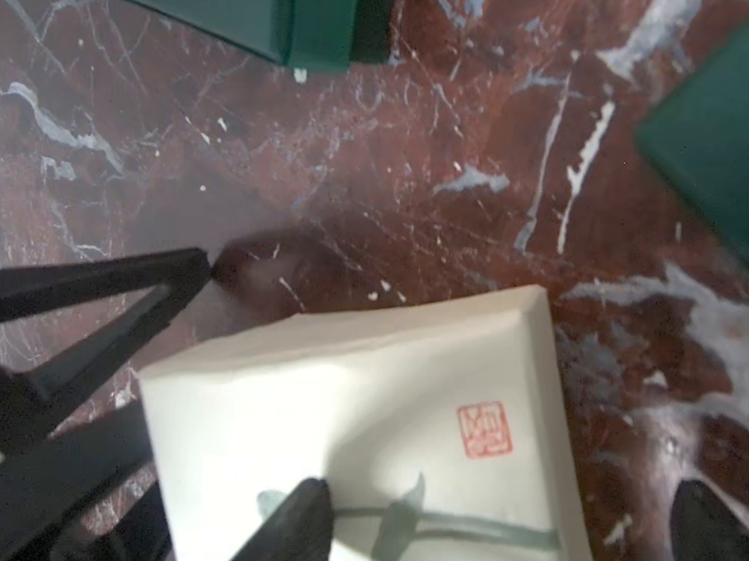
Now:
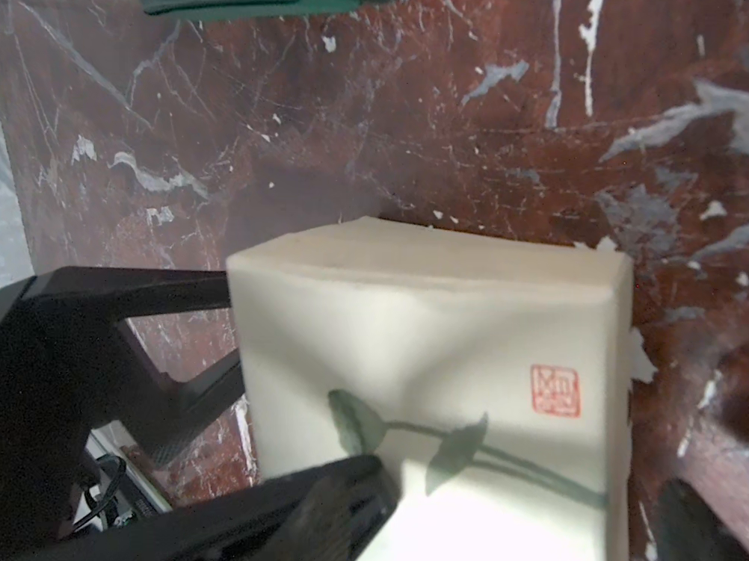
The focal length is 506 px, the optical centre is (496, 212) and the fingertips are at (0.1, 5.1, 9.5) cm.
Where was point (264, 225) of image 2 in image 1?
[185, 227]
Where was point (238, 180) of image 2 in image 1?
[163, 168]
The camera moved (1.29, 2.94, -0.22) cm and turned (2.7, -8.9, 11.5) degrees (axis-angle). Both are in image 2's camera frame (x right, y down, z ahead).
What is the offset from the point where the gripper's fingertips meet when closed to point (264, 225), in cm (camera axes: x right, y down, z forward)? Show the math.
Match in image 1: (185, 227)
Lens distortion: small
With the camera's turn undone = (185, 227) rotated by (-2.7, 8.9, -11.5) degrees = (294, 299)
Shift in y = 299 − 225 = 74 px
Pixels from centre = 299 − 212 = 87 px
Depth = (focal length × move down − pixels from centre × move ahead) ÷ shift = (506 × 2.94 − 87 × (-0.22)) ÷ 74 = (1487.64 − (-19.14)) ÷ 74 = 1506.78 ÷ 74 = 20.4 cm
Right of the camera = (x − centre x) × depth ÷ focal length = (264 − 496) × 20.4 ÷ 506 = -9.4 cm
Down from the camera = (y − centre y) × depth ÷ focal length = (225 − 212) × 20.4 ÷ 506 = 0.5 cm
Offset = (right, down, depth) − fingertips = (-9.4, 0.5, 20.4) − (0.1, 5.1, 9.5) = (-9.5, -4.6, 10.9) cm
If I closed now, would that point be between the fingertips? no
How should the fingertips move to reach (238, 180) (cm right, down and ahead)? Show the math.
Match in image 1: (163, 168)
Lens distortion: small
With the camera's turn undone = (163, 168) rotated by (-2.7, 8.9, -11.5) degrees = (266, 249)
Shift in y = 249 − 180 = 69 px
Pixels from centre = 249 − 212 = 37 px
Depth = (focal length × move down − pixels from centre × move ahead) ÷ shift = (506 × 2.94 − 37 × (-0.22)) ÷ 69 = (1487.64 − (-8.14)) ÷ 69 = 1495.78 ÷ 69 = 21.7 cm
Right of the camera = (x − centre x) × depth ÷ focal length = (238 − 496) × 21.7 ÷ 506 = -11.1 cm
Down from the camera = (y − centre y) × depth ÷ focal length = (180 − 212) × 21.7 ÷ 506 = -1.4 cm
Offset = (right, down, depth) − fingertips = (-11.1, -1.4, 21.7) − (0.1, 5.1, 9.5) = (-11.2, -6.5, 12.2) cm
If I closed now, would that point be between the fingertips? no
